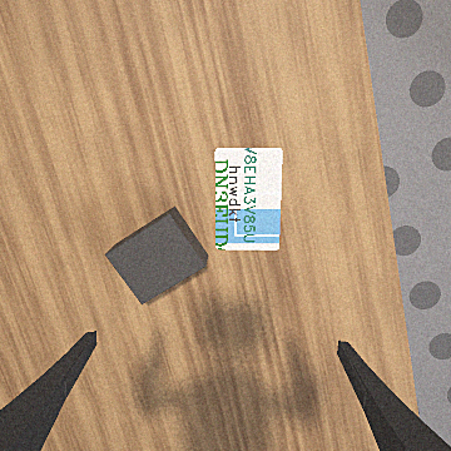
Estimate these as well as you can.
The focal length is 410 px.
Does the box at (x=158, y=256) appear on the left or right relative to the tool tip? Left
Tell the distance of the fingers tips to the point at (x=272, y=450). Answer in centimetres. 29.4cm
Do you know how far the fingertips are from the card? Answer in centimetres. 18.4cm
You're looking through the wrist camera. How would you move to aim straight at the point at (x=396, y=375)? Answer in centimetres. Right by 16.0cm, down by 13.9cm
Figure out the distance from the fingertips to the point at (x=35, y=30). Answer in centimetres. 28.2cm
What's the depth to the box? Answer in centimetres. 32.4cm
